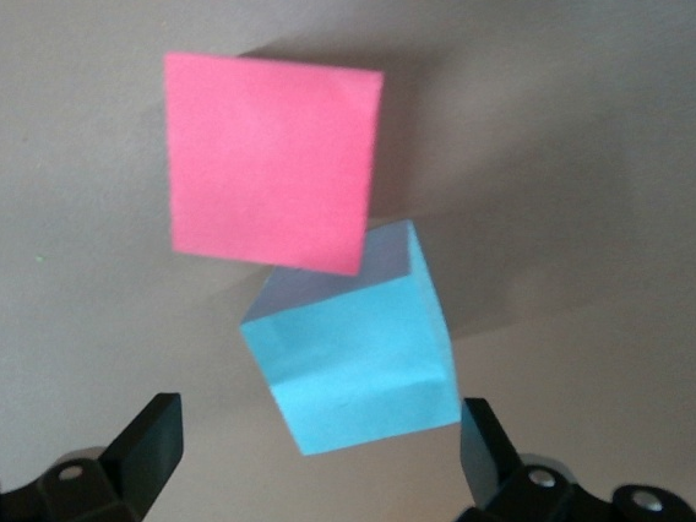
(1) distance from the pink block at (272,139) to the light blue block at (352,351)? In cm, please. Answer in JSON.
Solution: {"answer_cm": 7.3}
